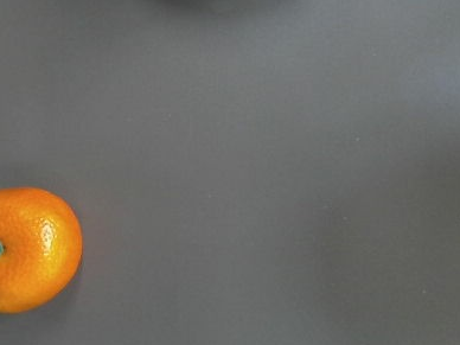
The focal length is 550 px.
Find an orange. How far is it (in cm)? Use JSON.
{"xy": [13, 242], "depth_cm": 29.5}
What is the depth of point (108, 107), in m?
0.361
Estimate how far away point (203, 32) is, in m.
0.368
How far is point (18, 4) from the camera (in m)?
0.370
